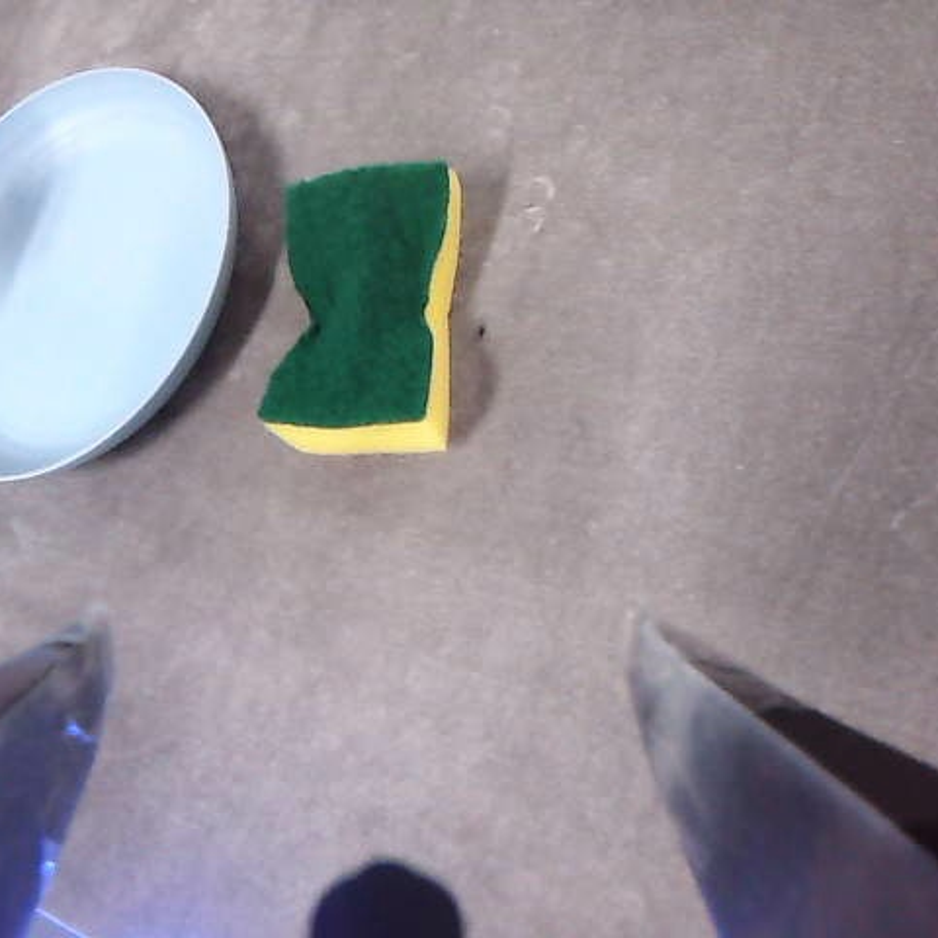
the plate @ (34, 352) left or right of hand: Left
the plate @ (34, 352) along-axis offset from the jaw tips: 29.9 cm
